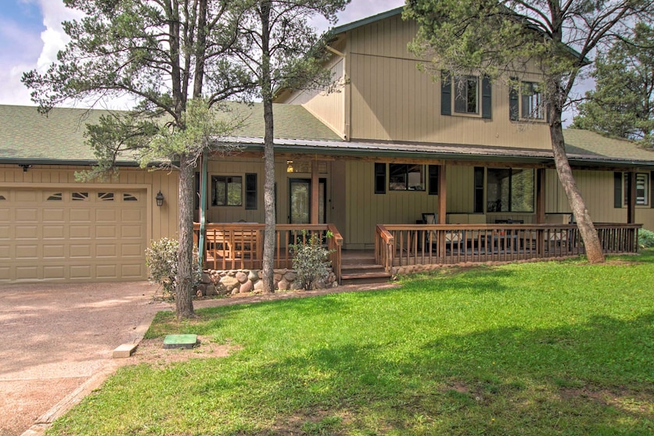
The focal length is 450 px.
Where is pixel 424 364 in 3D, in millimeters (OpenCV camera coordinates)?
(954, 1437, 4461)

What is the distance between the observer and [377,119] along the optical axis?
12.4 m

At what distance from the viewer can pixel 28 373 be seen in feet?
15.5

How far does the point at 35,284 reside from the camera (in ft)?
34.2

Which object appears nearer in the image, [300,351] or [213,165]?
[300,351]

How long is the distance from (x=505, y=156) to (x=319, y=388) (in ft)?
31.1

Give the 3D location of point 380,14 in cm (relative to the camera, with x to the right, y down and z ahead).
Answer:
(144, -550, 1201)

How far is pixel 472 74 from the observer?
1248 centimetres

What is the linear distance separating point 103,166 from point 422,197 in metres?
8.76

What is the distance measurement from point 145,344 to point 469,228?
8147mm

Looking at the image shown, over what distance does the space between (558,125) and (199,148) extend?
9213mm

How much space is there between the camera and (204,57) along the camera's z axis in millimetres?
7188

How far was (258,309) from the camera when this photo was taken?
24.5 feet

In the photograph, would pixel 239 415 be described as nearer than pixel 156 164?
Yes

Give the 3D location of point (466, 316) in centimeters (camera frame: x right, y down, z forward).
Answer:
(193, 135, 628)

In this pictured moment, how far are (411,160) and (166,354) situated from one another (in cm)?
772

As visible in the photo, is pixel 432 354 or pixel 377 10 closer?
pixel 432 354

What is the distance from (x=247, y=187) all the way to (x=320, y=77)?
5.04 meters

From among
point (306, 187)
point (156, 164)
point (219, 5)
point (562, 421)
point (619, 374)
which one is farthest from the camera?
point (306, 187)

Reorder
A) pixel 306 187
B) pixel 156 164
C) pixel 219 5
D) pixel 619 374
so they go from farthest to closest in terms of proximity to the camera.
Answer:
pixel 306 187, pixel 156 164, pixel 219 5, pixel 619 374

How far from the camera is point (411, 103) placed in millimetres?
12812

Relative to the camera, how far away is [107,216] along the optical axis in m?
11.0

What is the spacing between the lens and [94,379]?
4.37m
